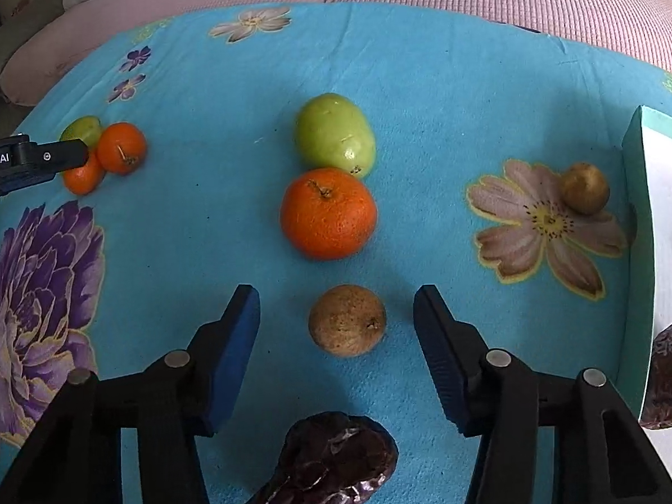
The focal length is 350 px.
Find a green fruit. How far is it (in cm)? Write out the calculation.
Location: (334, 135)
Edges: (295, 125), (375, 142)
Size in pixels = sqrt((375 - 295)**2 + (142 - 125)**2) = 82 px
Real size ~ 3.9 cm
Depth = focal length * real size / size in pixels = 350 * 3.9 / 82 = 16.6 cm
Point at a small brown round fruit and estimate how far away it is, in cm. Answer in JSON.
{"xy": [348, 319], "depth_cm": 10.8}
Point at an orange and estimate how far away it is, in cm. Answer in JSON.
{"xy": [328, 212], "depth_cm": 13.0}
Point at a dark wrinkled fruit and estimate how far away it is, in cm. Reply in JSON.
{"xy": [321, 473], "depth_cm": 6.9}
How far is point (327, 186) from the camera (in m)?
0.135
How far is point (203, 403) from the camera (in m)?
0.064
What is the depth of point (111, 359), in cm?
12.5
